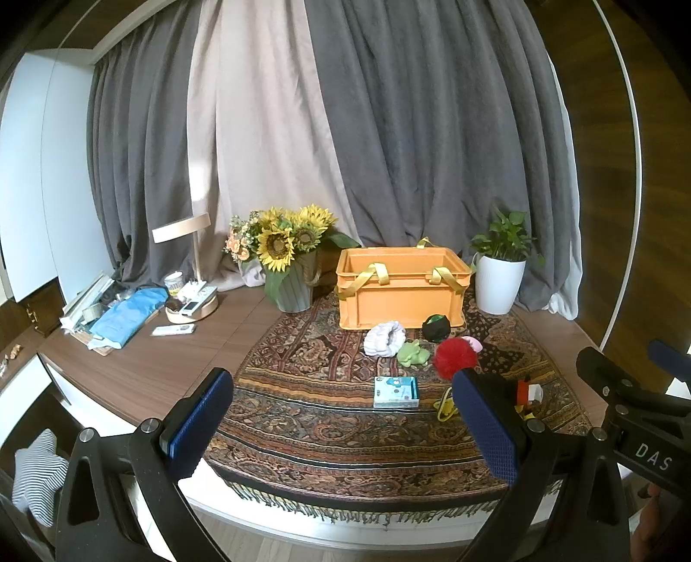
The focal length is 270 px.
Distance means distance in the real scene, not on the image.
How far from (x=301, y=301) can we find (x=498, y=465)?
65.2 cm

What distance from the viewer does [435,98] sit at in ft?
1.691

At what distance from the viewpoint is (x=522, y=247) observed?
53.3 cm

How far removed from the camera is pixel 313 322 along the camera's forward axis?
0.642 m

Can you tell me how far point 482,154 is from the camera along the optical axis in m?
0.577

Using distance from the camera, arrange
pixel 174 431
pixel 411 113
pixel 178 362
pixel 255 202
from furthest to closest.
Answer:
pixel 255 202, pixel 411 113, pixel 178 362, pixel 174 431

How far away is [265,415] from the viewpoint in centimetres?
39.2

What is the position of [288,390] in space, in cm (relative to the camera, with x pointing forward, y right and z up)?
(44.5, -9.5, -17.3)

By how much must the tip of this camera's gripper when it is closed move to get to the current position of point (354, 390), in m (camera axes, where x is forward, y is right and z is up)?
(0.307, 0.021, -0.133)

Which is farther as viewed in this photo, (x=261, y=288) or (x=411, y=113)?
(x=261, y=288)

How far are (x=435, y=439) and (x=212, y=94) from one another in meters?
1.027

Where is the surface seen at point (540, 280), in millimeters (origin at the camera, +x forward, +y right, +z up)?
(588, 552, 35)

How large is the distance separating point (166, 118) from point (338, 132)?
605mm

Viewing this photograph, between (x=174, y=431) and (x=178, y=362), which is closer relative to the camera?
(x=174, y=431)

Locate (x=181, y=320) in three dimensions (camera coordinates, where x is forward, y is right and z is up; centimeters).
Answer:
(65.5, -45.8, -7.8)

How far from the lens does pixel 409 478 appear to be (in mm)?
278

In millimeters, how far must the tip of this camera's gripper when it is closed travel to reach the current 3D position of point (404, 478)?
268

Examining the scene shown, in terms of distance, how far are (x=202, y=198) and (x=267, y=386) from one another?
647 millimetres

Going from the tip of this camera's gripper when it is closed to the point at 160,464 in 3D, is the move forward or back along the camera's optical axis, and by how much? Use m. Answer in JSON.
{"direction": "back", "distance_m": 0.083}

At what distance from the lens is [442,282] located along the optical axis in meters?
0.533

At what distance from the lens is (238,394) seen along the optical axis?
435 mm

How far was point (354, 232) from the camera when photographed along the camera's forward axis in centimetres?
82.9

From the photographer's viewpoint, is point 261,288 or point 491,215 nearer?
point 491,215

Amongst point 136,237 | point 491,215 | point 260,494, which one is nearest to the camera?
point 260,494

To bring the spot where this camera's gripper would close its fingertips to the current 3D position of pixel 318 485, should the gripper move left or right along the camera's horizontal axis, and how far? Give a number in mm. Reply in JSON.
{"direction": "left", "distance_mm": 30}

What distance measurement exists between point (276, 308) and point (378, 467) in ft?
1.736

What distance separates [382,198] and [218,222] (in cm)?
55.3
